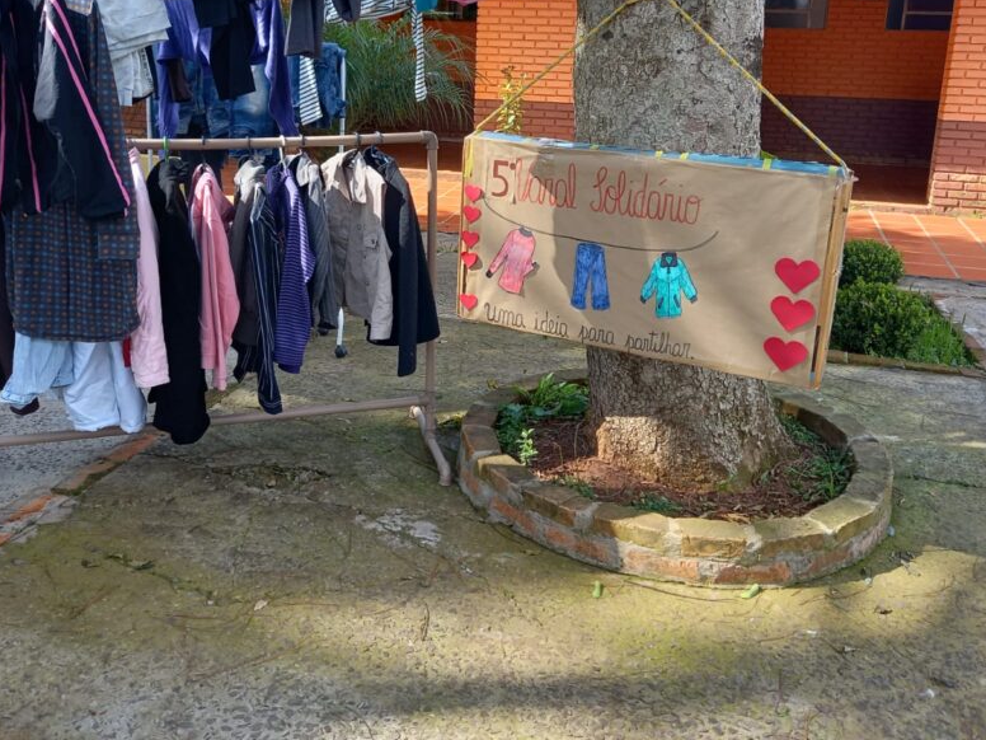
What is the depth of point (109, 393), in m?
3.492
